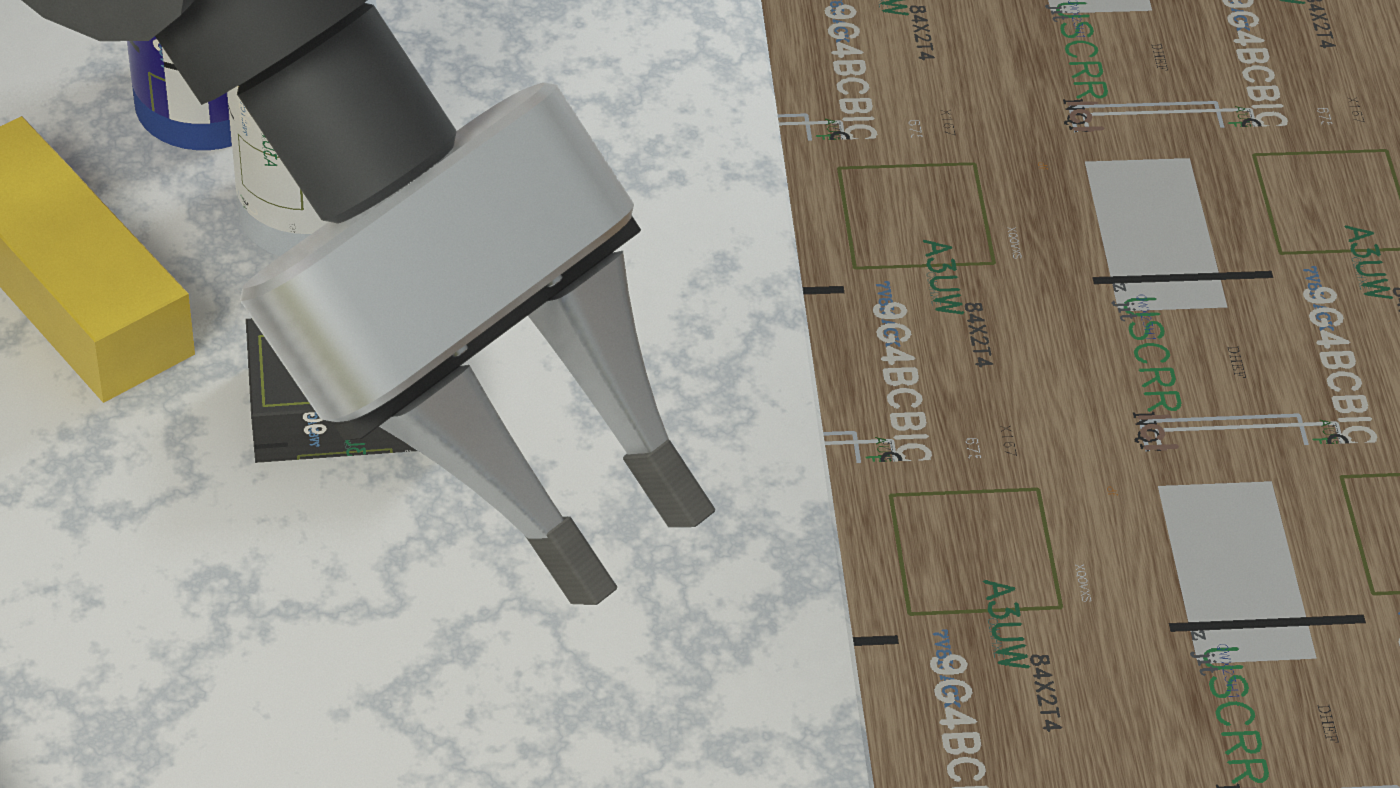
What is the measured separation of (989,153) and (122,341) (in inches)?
51.47

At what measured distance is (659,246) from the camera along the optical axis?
1.324 metres

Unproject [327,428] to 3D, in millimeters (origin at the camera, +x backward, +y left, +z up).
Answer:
(-1233, 136, -13)

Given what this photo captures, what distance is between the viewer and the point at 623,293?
0.939 meters

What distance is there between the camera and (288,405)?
122.6 centimetres

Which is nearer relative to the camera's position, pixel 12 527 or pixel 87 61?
pixel 12 527

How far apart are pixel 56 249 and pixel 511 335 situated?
17.3cm

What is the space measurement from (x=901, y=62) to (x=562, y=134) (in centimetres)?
162.3

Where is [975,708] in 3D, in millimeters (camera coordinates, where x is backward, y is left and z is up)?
(-2142, -174, -199)

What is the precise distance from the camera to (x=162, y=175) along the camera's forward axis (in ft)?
4.389

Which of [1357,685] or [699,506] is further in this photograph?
[1357,685]

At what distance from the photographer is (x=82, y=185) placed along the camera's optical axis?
1.283 metres

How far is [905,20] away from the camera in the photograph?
8.397 feet

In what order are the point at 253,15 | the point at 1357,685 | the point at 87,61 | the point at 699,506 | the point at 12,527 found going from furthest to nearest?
the point at 1357,685 > the point at 87,61 > the point at 12,527 > the point at 699,506 > the point at 253,15

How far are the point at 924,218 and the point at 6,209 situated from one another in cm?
122.6

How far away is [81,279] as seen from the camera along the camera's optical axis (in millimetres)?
1251

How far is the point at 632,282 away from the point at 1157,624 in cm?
95.8

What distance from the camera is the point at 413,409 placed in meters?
0.910

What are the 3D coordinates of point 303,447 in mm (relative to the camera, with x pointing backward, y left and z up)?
(-1239, 145, -20)

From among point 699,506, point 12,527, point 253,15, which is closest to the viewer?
point 253,15

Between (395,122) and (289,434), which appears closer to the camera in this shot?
(395,122)

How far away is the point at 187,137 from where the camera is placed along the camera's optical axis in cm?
134.3

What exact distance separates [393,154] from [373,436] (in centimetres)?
34.5
